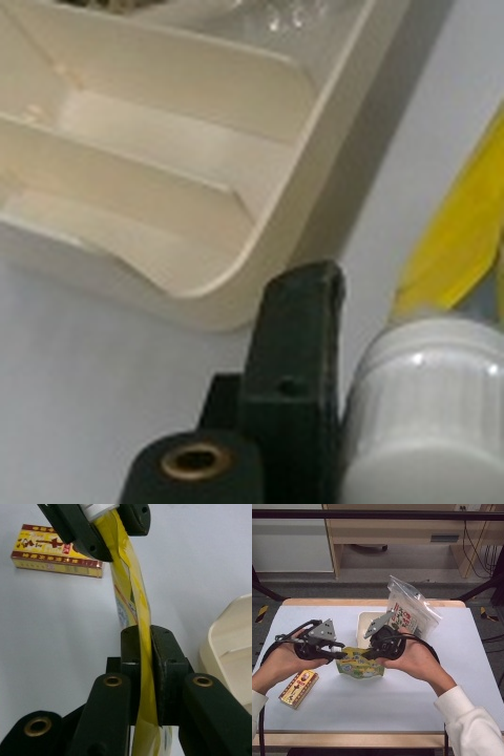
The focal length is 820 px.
How far is the spot at 193,389 from me, looking through this camera (cm)? Tell me briefly.
=> The depth is 29.0 centimeters.
Is the spot at 419,193 nearer to the point the photo was taken from than the cream tray at 13,223? Answer yes or no.
=> no
Work out which of the spot at 32,47 and the spot at 80,261 is closer to the camera. Tell me briefly.
=> The spot at 80,261 is closer.
Camera distance of the spot at 306,396 (cm)? Tell me briefly.
=> I'd say 7.9 centimeters.
Say the depth of the spot at 32,498. I need it in cm. Tell me briefly.
=> The spot at 32,498 sits about 28.9 centimeters away.
For this image, determine the depth of the spot at 412,47. I need it in cm. Tell me briefly.
=> Roughly 32.7 centimeters from the viewpoint.
